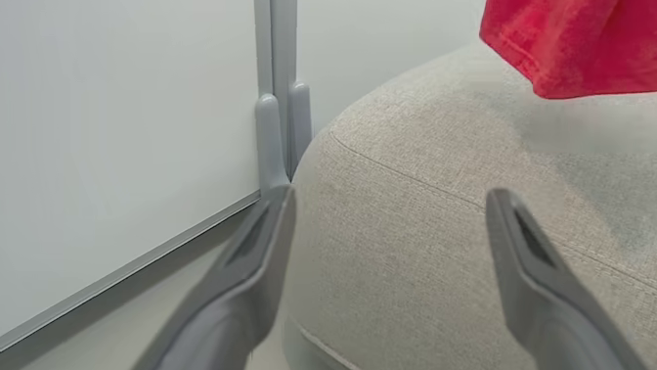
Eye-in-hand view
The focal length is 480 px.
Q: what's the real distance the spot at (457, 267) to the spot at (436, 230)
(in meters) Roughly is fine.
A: 0.03 m.
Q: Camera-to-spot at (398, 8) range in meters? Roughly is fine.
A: 0.89 m.
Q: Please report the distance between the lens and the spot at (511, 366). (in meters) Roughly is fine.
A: 0.33 m.
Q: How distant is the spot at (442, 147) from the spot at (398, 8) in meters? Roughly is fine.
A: 0.59 m.
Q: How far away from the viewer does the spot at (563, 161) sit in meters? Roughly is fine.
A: 0.35 m.
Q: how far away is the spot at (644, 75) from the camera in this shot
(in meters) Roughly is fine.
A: 0.30 m.
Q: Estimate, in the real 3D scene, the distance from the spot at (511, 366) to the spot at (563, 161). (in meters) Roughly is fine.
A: 0.16 m.
